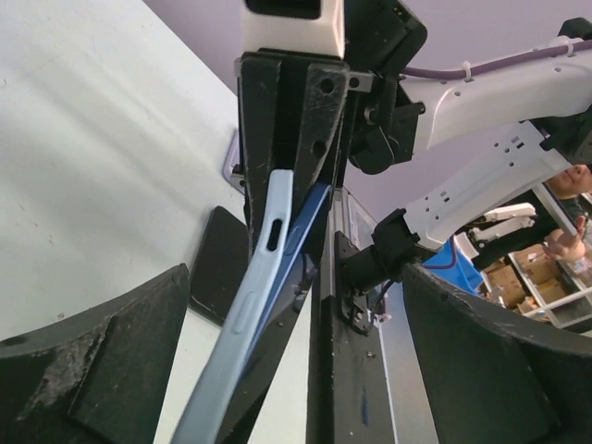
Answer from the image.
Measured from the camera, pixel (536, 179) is 44.2 cm away.
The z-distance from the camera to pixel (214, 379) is 12.1 cm.
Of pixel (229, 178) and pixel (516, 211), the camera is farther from pixel (516, 211).
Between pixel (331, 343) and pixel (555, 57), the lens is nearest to pixel (555, 57).
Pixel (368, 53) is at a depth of 27.1 cm.
